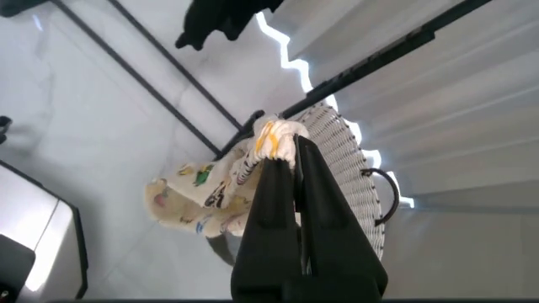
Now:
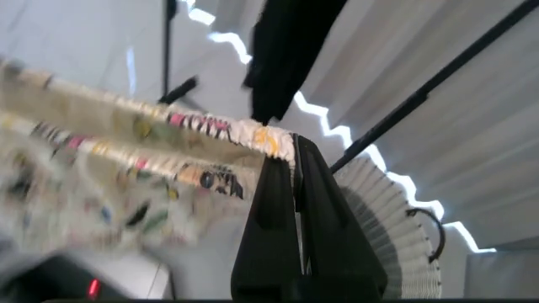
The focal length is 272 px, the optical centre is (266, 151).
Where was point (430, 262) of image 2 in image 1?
[376, 225]
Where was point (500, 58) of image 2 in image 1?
[488, 18]
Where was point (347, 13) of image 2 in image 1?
out of view
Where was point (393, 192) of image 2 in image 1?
[352, 147]
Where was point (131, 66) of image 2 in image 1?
out of view
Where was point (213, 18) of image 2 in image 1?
out of view
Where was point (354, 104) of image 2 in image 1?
[320, 41]
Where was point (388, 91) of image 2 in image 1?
[361, 32]
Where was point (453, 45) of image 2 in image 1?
out of view
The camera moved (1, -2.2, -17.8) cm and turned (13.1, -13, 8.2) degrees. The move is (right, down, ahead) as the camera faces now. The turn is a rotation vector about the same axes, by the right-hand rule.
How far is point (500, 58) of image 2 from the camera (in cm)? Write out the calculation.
In image 1: (488, 18)
Lens distortion: too large to triangulate
Estimated depth ≈ 93.2 cm
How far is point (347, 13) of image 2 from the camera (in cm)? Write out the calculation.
In image 1: out of view, so can't triangulate
Estimated depth ≈ 109.7 cm
